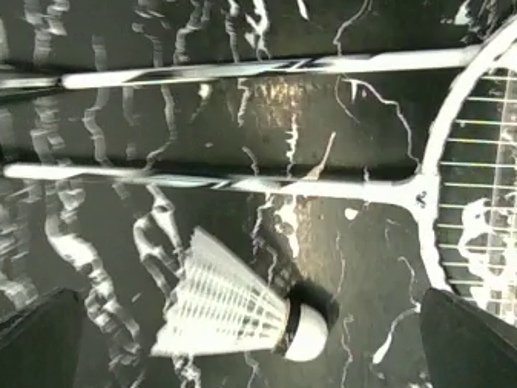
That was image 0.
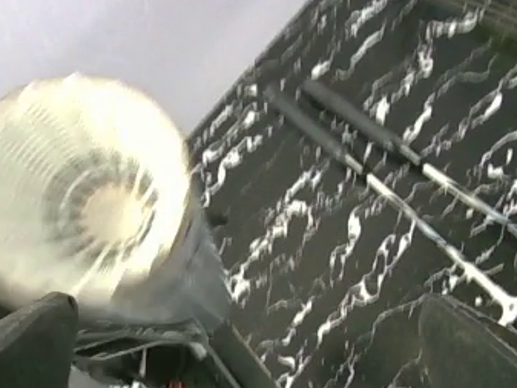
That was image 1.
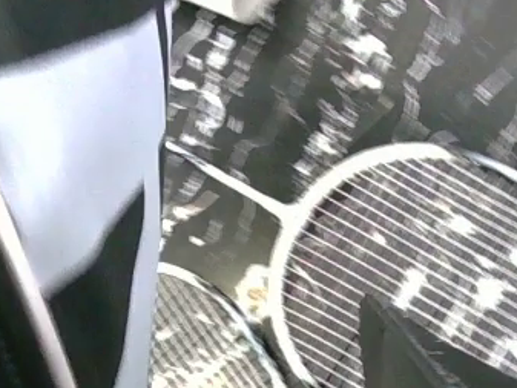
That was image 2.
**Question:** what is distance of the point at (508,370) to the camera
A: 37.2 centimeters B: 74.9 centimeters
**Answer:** A

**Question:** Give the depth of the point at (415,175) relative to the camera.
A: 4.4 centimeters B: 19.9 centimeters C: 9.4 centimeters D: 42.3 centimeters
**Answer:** D

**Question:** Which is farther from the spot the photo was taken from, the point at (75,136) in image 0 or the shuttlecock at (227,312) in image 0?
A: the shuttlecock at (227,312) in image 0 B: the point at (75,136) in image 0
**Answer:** B

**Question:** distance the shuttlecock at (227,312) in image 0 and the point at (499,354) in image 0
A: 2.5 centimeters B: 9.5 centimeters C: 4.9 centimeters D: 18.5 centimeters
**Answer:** D

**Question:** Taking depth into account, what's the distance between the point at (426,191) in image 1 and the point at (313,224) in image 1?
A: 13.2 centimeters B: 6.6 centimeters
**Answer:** A

